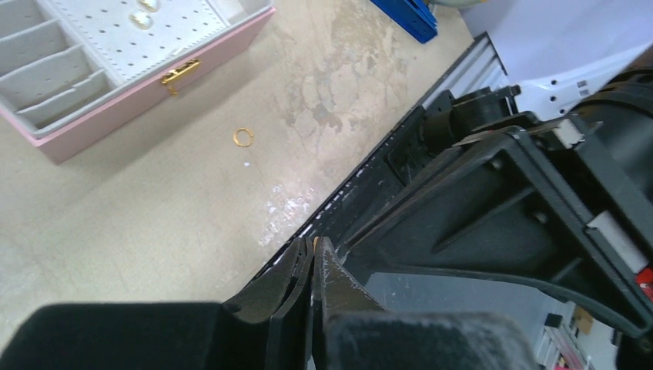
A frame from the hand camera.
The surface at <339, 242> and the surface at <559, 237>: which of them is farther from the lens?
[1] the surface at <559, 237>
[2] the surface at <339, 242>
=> [2] the surface at <339, 242>
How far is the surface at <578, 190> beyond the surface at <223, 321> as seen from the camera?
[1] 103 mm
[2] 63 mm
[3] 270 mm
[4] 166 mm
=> [1] 103 mm
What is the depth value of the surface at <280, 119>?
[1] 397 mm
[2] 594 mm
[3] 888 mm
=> [1] 397 mm
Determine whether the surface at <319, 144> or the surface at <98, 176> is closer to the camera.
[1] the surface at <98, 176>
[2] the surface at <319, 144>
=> [1] the surface at <98, 176>
